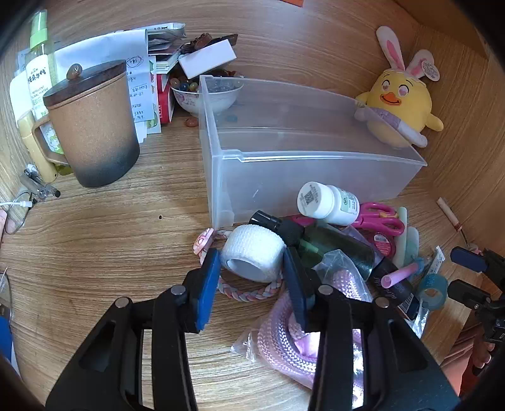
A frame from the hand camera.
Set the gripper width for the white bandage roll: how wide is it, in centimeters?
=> I'd estimate 3.6 centimeters.
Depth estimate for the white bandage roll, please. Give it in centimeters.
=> Around 10.9 centimeters.
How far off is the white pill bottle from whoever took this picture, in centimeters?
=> Roughly 13.5 centimeters.
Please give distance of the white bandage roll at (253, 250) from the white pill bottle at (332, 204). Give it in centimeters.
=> It's about 6.9 centimeters.
